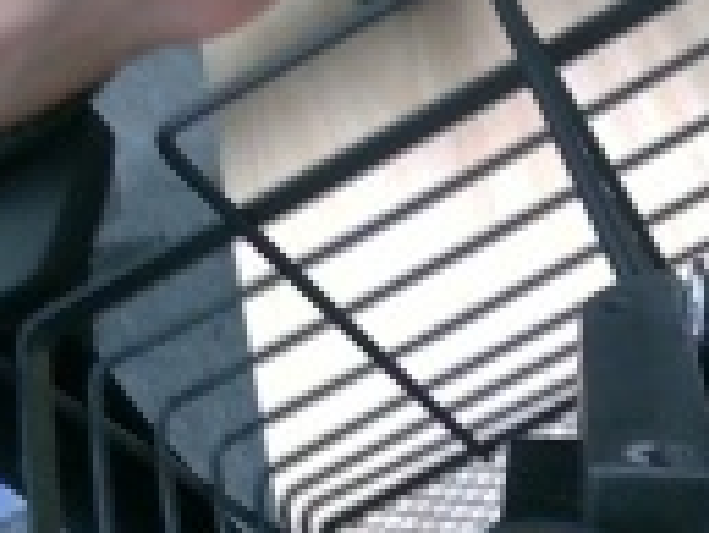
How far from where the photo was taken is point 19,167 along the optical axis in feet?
1.298

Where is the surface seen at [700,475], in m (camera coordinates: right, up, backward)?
(0.023, -0.014, -0.076)

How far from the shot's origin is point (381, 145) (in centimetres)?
19.1

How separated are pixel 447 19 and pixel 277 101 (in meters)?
0.064

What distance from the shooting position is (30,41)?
35.8 centimetres

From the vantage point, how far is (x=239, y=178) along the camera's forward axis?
403 mm

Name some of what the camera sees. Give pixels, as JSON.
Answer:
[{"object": "thin dark pointed utensil", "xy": [557, 129]}]

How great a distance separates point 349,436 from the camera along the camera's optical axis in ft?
1.052

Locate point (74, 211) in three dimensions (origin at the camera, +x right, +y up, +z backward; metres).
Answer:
(-0.083, 0.017, -0.386)

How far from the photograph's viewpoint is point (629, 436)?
8.1cm

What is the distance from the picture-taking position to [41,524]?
0.615ft

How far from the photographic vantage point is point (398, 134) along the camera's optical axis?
190mm

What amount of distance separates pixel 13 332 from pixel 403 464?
14.4cm

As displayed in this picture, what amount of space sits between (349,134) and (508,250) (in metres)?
0.080
